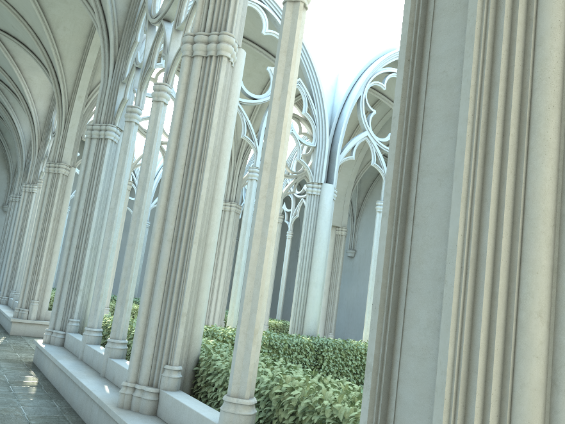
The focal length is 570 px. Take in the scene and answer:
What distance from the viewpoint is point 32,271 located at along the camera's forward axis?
13.3 metres

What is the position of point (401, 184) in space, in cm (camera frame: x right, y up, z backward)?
(53, 12, -254)

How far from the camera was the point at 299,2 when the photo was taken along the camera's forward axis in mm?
4438

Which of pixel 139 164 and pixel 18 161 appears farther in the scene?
pixel 18 161

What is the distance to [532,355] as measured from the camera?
6.64ft

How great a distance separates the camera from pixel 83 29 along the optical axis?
1323 centimetres

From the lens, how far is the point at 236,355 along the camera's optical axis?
4.04 m

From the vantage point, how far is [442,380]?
2.08 metres

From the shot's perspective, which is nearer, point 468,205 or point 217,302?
point 468,205

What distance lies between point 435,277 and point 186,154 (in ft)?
12.2

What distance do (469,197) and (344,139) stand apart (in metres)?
15.5

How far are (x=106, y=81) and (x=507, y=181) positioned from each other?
8986 mm

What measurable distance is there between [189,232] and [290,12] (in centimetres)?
222

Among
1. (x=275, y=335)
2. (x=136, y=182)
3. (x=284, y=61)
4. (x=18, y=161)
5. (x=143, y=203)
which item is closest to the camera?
(x=284, y=61)

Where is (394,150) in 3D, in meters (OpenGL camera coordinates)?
(0.51, 0.28, -2.57)

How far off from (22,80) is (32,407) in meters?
13.1

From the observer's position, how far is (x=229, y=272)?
15.9 meters

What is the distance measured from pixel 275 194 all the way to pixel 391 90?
11.2m

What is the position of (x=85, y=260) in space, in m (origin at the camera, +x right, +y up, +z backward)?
(-3.21, -0.79, -9.28)

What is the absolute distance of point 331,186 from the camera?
11.9 metres

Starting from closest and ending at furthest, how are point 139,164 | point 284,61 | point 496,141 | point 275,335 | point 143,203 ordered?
point 496,141 < point 284,61 < point 143,203 < point 275,335 < point 139,164

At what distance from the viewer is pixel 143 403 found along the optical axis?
5117mm

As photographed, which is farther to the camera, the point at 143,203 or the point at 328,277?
the point at 328,277
